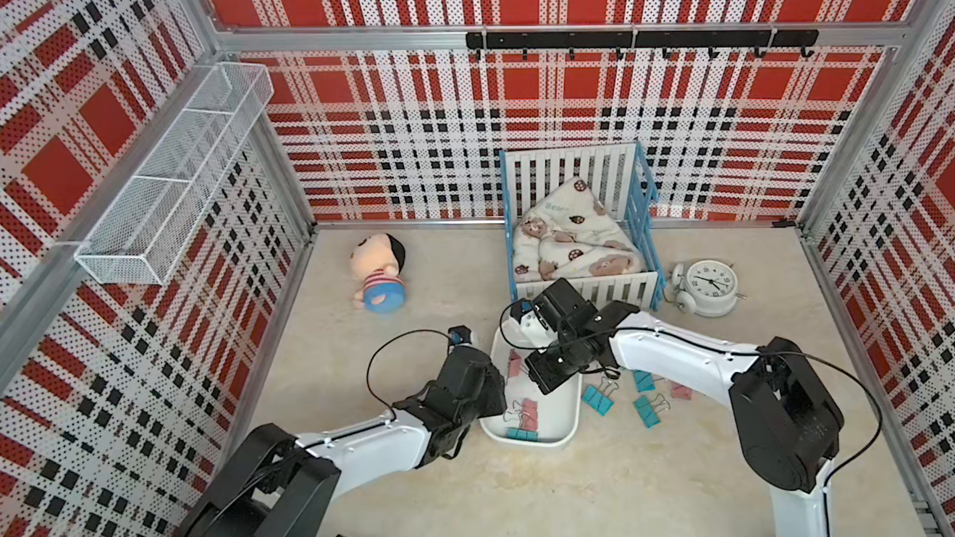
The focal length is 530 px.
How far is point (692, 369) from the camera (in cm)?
57.3
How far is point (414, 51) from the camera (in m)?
0.959
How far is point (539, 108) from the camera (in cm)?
106.2
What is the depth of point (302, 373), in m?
1.004
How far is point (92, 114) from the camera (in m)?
0.667
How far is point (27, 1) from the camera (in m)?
0.596
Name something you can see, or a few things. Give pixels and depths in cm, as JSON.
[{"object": "black hook rail", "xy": [762, 43], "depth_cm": 90.3}, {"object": "printed white blanket", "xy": [569, 235], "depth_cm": 118.5}, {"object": "white wire mesh shelf", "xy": [145, 230], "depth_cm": 70.4}, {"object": "white alarm clock", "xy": [704, 286], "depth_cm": 106.9}]
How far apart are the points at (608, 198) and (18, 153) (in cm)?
95.6
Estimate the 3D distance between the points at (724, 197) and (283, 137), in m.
0.983
